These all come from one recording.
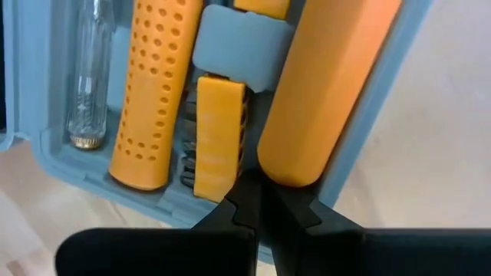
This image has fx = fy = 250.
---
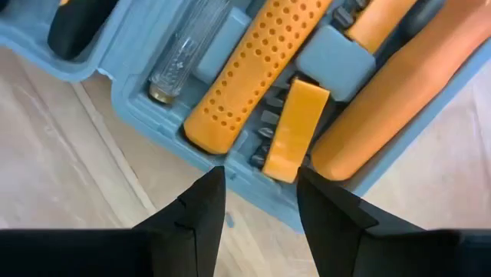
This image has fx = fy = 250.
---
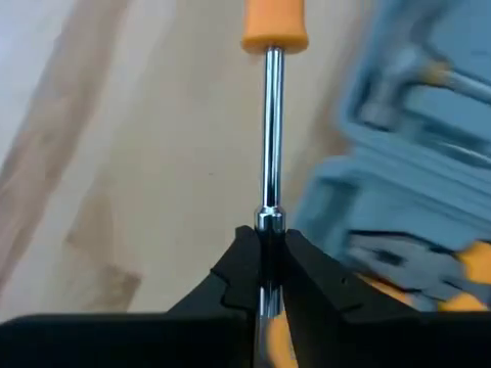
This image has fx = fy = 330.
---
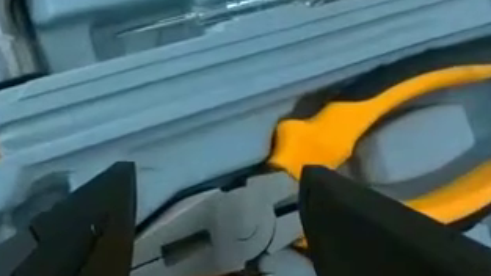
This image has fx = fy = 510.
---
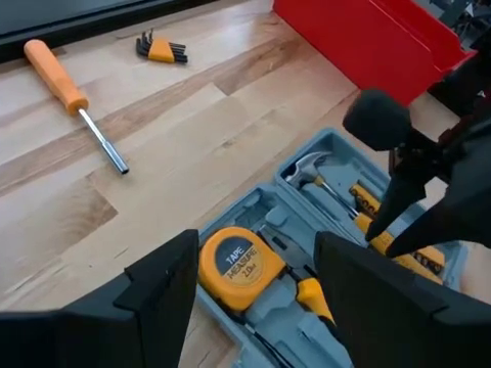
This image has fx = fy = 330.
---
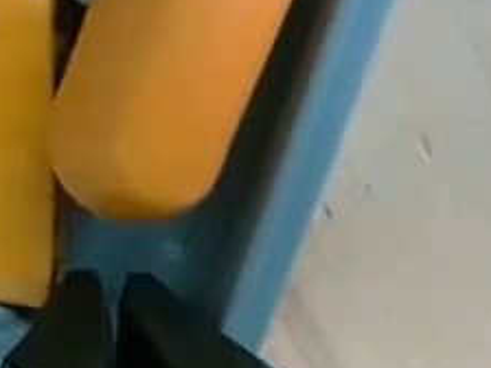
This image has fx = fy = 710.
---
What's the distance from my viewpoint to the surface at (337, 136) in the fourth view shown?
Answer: 15.7 centimetres from the camera.
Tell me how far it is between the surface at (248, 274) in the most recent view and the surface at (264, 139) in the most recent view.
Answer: Roughly 1.9 centimetres in a straight line.
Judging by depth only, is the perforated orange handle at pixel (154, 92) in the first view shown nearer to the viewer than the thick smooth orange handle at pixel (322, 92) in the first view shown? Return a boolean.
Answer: False
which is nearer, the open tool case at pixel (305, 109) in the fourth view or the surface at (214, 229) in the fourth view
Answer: The surface at (214, 229) in the fourth view, I think.
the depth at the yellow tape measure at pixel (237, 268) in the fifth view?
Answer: 25.1 centimetres from the camera.
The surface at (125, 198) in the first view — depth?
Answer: It's 10.3 centimetres away.
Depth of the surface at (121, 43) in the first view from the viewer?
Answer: The depth is 10.6 centimetres.
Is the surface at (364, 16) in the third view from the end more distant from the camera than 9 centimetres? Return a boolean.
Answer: True
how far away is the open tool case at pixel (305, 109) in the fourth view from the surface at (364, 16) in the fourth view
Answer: The distance is about 3.8 centimetres.
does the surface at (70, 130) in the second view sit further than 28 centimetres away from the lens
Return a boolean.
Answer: False
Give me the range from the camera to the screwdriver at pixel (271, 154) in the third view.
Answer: The screwdriver at pixel (271, 154) in the third view sits about 9.4 centimetres away.
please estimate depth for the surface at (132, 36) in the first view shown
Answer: 8.9 centimetres or so.
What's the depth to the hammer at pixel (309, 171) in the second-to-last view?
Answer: About 34.7 centimetres from the camera.
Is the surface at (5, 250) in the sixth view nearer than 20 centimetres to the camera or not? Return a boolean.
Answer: True
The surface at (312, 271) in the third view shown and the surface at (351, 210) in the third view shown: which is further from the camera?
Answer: Farther: the surface at (351, 210) in the third view shown
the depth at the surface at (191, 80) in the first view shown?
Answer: I'd estimate 10.0 centimetres.
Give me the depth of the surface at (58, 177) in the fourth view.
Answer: 12.8 centimetres, roughly.
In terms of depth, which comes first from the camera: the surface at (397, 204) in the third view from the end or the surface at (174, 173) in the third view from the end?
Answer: That would be the surface at (397, 204) in the third view from the end.
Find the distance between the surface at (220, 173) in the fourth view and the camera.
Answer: It's 14.5 centimetres away.
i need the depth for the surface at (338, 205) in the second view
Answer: Estimated at 7.2 centimetres.
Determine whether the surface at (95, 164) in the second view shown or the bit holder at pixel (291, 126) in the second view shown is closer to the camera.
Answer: Going with the bit holder at pixel (291, 126) in the second view shown.
